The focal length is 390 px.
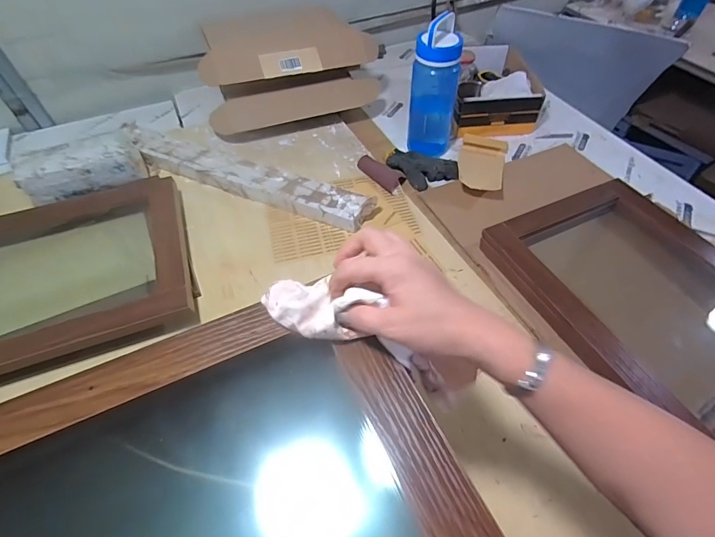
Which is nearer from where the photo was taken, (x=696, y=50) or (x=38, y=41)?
(x=38, y=41)

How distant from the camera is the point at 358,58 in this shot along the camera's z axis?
0.989m

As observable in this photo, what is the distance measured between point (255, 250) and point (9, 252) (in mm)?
548

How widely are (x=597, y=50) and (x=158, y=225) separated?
59.02 inches

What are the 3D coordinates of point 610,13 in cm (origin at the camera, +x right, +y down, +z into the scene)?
(101.8, -102.3, 154.1)

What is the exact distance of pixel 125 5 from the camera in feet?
3.405

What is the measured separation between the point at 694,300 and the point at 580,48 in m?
1.078

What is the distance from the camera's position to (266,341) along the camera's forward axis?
1.139 ft

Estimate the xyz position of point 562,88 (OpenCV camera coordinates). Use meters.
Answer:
(0.780, -0.683, 1.460)

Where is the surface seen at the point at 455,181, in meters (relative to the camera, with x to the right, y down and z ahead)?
(0.227, -0.200, 0.895)

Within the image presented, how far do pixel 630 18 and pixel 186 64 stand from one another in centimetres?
167.0

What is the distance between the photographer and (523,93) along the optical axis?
0.990 metres

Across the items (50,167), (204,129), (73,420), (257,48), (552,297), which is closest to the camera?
(73,420)

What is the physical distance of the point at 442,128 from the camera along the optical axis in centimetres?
92.5

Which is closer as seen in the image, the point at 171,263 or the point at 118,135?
the point at 171,263

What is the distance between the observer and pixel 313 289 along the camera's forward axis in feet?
1.168

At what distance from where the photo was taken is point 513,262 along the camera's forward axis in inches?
26.87

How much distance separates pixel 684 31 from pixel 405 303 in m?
1.635

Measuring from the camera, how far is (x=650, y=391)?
0.524 m

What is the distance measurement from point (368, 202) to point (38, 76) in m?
0.942

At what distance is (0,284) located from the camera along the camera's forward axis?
2.461 feet

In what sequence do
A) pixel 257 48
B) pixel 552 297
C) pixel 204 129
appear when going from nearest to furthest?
pixel 552 297, pixel 257 48, pixel 204 129

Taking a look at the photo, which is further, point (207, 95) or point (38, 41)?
point (207, 95)
